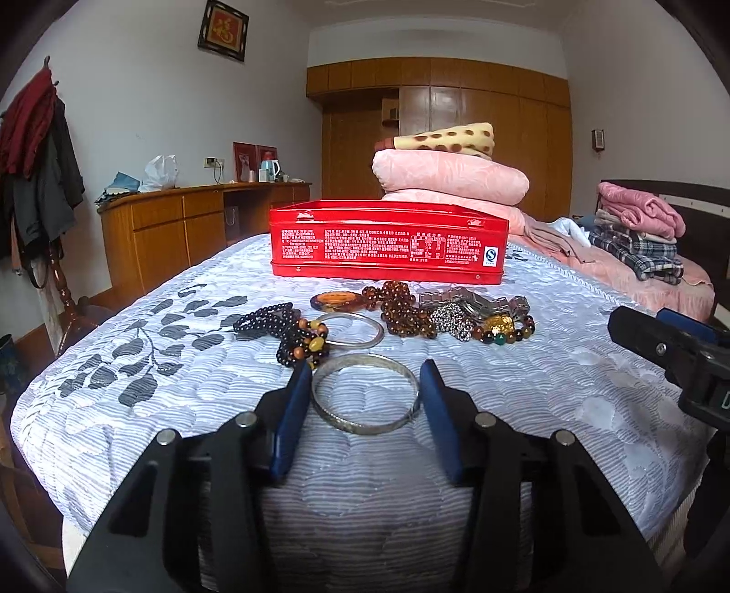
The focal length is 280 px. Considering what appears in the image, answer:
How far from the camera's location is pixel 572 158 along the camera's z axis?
2.544 metres

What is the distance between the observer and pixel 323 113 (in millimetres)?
3733

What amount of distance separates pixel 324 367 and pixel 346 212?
163mm

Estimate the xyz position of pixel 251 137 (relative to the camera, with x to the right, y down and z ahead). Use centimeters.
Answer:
(-120.9, -168.5, 239.7)

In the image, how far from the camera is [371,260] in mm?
267

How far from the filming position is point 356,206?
1.513ft

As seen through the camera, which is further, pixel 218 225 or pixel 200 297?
pixel 218 225

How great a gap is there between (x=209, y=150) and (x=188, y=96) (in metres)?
0.567

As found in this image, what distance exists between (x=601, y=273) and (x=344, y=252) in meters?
0.990

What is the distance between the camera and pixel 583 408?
95 millimetres

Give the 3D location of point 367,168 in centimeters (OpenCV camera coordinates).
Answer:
(0.5, -195.4, 385.8)

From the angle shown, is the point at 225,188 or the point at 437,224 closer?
the point at 437,224

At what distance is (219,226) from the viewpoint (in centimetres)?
170.3

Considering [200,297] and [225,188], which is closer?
[200,297]

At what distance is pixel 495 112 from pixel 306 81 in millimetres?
2631

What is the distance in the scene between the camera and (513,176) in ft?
3.068

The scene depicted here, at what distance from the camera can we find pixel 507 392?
116 millimetres
